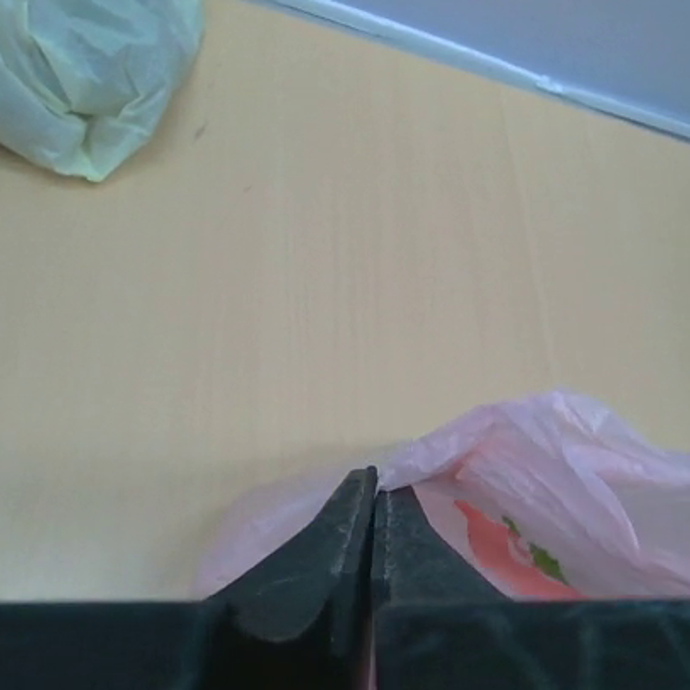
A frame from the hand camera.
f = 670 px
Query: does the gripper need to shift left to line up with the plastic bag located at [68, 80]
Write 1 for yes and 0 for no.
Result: 1
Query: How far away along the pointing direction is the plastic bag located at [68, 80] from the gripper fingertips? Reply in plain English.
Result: The along-axis distance from the fingertips to the plastic bag located at [68, 80] works out to 29.1 cm.
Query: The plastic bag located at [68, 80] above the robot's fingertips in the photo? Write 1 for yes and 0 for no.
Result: 1.
